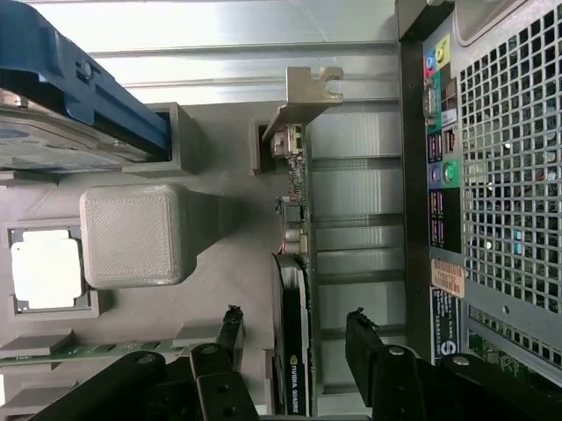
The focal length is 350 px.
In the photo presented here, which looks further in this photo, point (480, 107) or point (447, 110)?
point (447, 110)

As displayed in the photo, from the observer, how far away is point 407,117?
0.221 meters

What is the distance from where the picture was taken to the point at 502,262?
0.510 feet

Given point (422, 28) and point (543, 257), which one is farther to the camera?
point (422, 28)

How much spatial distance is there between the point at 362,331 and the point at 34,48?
0.423ft

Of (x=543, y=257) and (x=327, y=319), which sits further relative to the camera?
(x=327, y=319)

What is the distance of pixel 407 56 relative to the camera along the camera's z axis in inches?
8.68

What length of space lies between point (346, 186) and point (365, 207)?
2.0 centimetres

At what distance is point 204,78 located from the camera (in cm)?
23.7

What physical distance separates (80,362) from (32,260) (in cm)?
7.7

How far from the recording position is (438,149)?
20.8 cm

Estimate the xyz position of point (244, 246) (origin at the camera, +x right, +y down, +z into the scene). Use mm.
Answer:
(-24, 21, 236)

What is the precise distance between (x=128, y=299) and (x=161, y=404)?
6.46 inches

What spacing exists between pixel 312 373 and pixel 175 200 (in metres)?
0.113

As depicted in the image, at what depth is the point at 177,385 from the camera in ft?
0.295

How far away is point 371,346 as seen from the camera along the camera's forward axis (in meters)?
0.110

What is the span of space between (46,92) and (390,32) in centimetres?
22.1

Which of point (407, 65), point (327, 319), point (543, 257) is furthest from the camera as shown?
point (327, 319)

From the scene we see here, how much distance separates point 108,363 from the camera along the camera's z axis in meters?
0.231

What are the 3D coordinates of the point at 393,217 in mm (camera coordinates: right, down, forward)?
(80, 2, 243)

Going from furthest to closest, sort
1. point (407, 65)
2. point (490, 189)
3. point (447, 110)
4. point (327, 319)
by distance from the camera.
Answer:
point (327, 319) > point (407, 65) > point (447, 110) > point (490, 189)

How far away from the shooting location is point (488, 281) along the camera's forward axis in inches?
6.60

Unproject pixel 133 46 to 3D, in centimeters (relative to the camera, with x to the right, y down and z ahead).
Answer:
(-10.1, -11.6, 23.5)
